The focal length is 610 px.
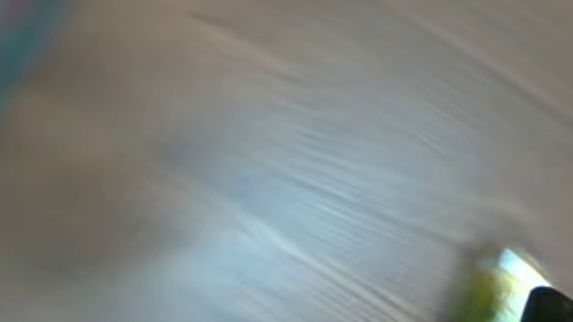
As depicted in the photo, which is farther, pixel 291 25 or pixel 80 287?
pixel 291 25

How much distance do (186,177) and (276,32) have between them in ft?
0.458

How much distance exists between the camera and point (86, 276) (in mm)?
452

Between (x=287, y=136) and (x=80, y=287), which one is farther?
(x=287, y=136)

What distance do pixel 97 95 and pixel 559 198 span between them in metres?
0.395

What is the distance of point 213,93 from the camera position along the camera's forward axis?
0.480 m

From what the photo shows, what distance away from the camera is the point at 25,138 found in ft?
1.467

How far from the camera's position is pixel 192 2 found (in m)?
0.481

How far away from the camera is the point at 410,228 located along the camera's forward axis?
1.666 feet

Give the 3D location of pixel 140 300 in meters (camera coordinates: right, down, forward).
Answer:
(-0.111, 0.105, 0.459)

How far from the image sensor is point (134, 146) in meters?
0.465

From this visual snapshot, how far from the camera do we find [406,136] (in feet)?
1.681

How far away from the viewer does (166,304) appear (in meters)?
0.463

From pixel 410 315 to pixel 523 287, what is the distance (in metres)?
0.088

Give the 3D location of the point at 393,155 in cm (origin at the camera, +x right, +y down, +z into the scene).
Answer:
(8.7, -0.6, 50.8)

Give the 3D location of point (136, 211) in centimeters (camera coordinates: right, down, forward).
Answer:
(-11.6, 3.8, 46.2)

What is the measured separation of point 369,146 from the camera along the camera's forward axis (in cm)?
50.5

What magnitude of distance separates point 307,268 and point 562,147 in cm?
24.8

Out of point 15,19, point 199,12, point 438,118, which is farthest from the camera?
point 438,118

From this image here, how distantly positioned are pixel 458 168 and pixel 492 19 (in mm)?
136

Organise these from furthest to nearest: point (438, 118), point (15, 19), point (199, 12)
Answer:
point (438, 118) → point (199, 12) → point (15, 19)

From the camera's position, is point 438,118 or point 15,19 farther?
point 438,118
